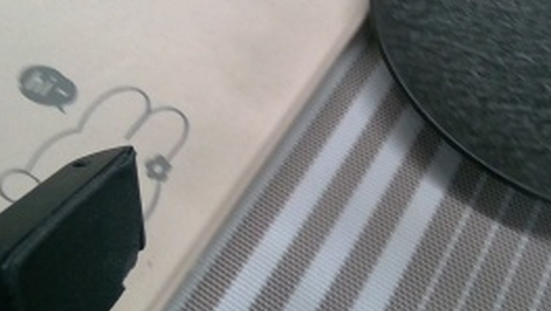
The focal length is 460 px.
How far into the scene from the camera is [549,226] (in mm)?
187

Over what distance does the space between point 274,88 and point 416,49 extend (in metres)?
0.070

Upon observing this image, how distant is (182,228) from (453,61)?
14.4cm

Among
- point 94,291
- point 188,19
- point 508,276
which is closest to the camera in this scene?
point 94,291

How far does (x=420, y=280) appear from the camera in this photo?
0.599ft

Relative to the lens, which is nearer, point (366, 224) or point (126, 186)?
point (126, 186)

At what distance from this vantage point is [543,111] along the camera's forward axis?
195 mm

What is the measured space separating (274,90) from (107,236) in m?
0.150

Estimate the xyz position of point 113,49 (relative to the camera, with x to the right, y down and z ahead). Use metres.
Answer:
(-0.082, -0.055, 0.238)

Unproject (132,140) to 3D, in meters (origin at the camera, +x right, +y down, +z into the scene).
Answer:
(-0.066, -0.007, 0.217)

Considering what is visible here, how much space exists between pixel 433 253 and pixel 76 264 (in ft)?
0.493

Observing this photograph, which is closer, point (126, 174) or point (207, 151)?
point (126, 174)

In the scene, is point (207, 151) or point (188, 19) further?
point (188, 19)

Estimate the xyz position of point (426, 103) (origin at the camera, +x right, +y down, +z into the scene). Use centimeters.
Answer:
(6.5, -2.3, 19.0)

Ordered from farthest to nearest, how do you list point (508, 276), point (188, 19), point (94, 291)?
point (188, 19) > point (508, 276) > point (94, 291)

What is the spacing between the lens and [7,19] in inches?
9.82

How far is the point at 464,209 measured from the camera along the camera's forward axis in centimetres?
19.2

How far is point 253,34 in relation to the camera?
0.237 metres

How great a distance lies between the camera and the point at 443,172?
0.655 feet

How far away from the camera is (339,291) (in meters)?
0.183

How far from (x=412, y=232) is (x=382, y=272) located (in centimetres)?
2.1

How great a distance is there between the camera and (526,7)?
219 millimetres

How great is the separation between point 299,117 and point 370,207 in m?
0.053
